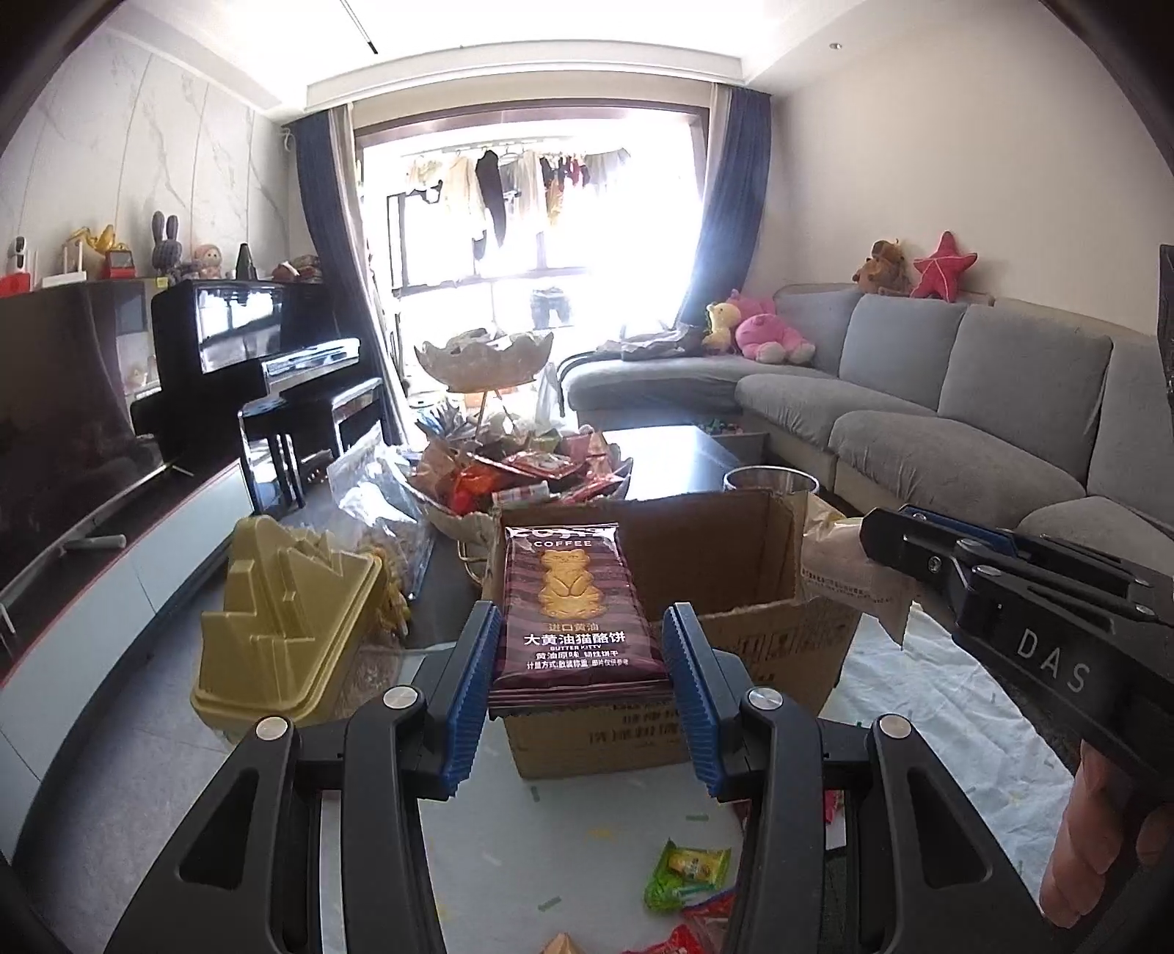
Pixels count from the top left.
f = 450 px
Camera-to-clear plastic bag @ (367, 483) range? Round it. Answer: Maybe 53 cm.
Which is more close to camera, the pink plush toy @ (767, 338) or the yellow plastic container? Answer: The yellow plastic container sits closer.
